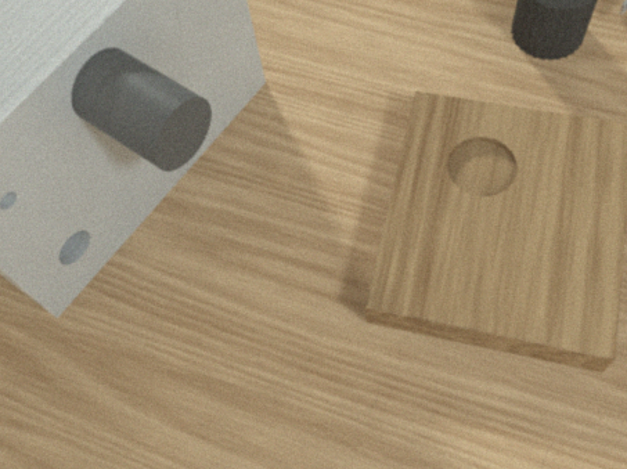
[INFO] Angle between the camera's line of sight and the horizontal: 64 deg
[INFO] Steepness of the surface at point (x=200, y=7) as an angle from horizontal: 90 deg
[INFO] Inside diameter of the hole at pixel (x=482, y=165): 26 millimetres
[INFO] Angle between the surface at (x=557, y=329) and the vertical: 90 deg
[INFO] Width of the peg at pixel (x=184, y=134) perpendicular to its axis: 25 millimetres
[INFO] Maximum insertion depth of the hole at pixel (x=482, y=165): 3 millimetres
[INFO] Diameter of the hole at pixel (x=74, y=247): 14 millimetres
